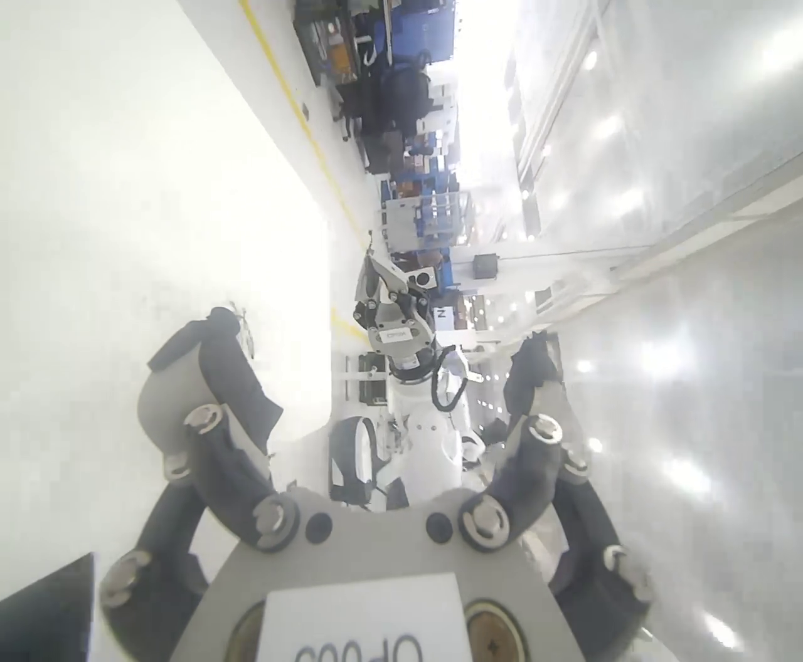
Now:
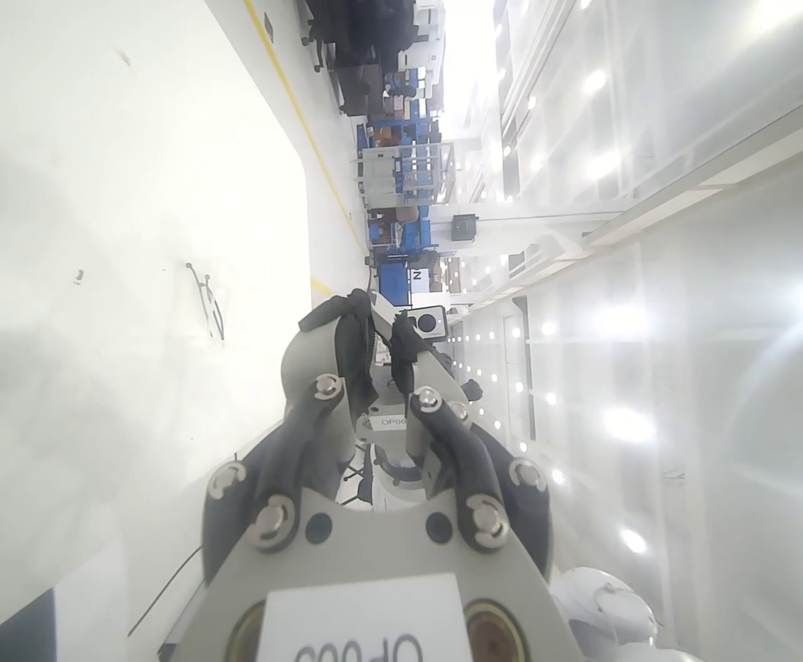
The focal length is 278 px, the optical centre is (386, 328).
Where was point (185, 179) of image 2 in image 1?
[233, 238]
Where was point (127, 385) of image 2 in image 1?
hidden
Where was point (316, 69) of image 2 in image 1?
[345, 139]
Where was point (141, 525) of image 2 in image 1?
hidden
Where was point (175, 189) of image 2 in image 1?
[225, 246]
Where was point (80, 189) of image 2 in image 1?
[164, 250]
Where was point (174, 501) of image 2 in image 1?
hidden
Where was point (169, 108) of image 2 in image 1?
[226, 190]
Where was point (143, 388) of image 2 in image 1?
hidden
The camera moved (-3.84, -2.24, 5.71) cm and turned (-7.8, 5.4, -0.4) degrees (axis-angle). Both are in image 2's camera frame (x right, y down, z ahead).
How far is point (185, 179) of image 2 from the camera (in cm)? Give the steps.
Match in image 1: (233, 238)
Lens distortion: small
With the camera's turn undone = (233, 238) rotated by (7.8, -5.4, 0.4) degrees = (187, 185)
Disparity in y = 185 - 179 = 6 px, too small to triangulate
Depth ≈ 31.9 cm
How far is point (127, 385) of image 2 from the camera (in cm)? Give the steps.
Match in image 1: hidden, so can't triangulate
Depth ≈ 24.3 cm
